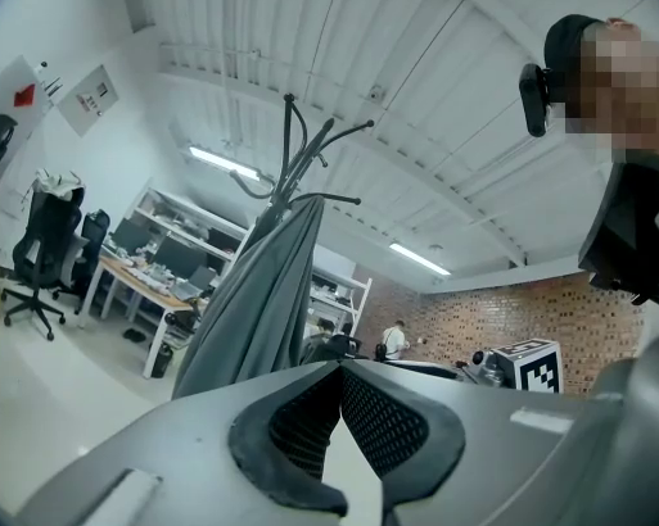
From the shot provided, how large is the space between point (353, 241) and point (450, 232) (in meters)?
1.637

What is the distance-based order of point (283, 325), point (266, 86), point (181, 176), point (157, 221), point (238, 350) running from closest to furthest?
point (238, 350), point (283, 325), point (266, 86), point (157, 221), point (181, 176)

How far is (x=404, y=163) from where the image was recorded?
171.4 cm

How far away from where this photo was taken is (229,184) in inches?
127.38

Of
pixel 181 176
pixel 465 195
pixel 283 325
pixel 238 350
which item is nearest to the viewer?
pixel 238 350

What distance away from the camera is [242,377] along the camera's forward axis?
23.9cm

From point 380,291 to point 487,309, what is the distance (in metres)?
3.611

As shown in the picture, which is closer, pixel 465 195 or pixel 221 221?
pixel 465 195

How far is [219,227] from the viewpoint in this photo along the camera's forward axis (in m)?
2.874

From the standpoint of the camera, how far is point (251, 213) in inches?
146.37

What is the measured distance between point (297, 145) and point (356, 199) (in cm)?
205.3

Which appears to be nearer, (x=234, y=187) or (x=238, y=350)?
(x=238, y=350)

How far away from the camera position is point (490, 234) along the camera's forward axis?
75.71 inches

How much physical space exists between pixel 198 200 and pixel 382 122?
13.271 feet

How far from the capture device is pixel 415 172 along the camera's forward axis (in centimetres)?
173.2

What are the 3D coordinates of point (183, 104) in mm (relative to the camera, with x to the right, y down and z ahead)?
(-2038, -2166, 1842)

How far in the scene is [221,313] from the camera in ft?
0.831

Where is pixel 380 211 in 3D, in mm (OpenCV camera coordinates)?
(754, -765, 2738)

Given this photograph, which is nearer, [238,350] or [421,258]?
[238,350]

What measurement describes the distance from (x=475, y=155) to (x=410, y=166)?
633mm

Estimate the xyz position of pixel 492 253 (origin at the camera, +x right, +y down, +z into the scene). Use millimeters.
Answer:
(2496, -136, 2442)

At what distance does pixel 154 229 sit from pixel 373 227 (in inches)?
143.96

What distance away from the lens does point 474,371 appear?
17.3 cm
